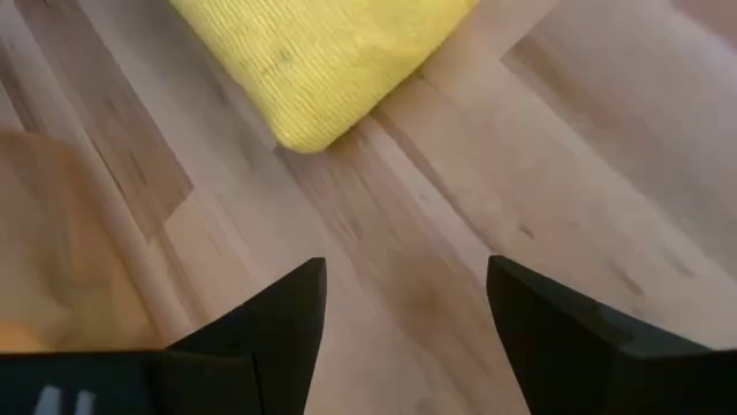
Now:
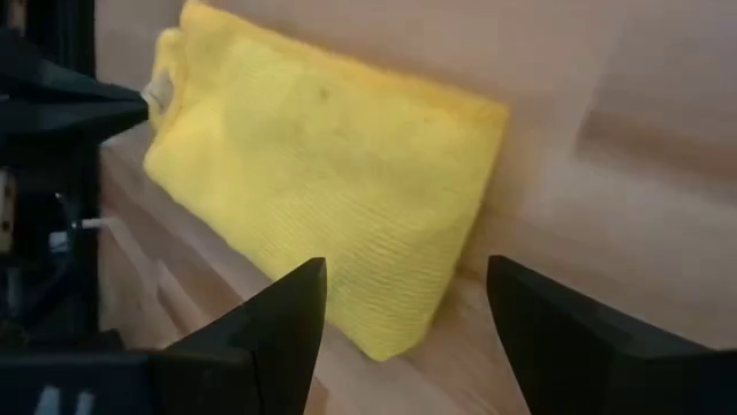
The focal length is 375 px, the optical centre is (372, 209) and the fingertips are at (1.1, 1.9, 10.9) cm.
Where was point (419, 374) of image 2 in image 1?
[298, 188]
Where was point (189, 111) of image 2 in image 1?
out of view
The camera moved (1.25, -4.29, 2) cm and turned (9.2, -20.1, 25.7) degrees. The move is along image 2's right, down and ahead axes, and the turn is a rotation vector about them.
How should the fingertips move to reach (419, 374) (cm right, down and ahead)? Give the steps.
Same point in image 1: (298, 188)
Lens distortion: small
Without the rotation = (298, 188) rotated by (-9.2, 20.1, -25.7) degrees = (439, 252)
Disparity in y = 252 - 374 = -122 px
Pixels from centre = 252 - 209 = 43 px
Depth = (focal length · move down - pixels from centre · move ahead) / disparity = (375 · (-4.29) - 43 · 2) / (-122) = (-1608.75 - 86) / (-122) = -1694.75 / (-122) = 13.9 cm
Right of the camera = (x - centre x) · depth / focal length = (419 - 372) · 13.9 / 375 = 1.7 cm
Down from the camera = (y - centre y) · depth / focal length = (374 - 209) · 13.9 / 375 = 6.1 cm
Offset = (right, down, depth) - fingertips = (1.7, 6.1, 13.9) - (1.1, 1.9, 10.9) = (0.6, 4.2, 3.0) cm
Between the fingers? no
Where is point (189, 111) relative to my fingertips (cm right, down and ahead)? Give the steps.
Same point in image 1: out of view, so can't triangulate
Depth by eye ≈ 21.0 cm
Right of the camera = (x - centre x) · depth / focal length = (189 - 372) · 21.0 / 375 = -10.2 cm
Down from the camera = (y - centre y) · depth / focal length = (111 - 209) · 21.0 / 375 = -5.5 cm
Offset = (right, down, depth) - fingertips = (-10.2, -5.5, 21.0) - (1.1, 1.9, 10.9) = (-11.3, -7.4, 10.1) cm
Between the fingers? no
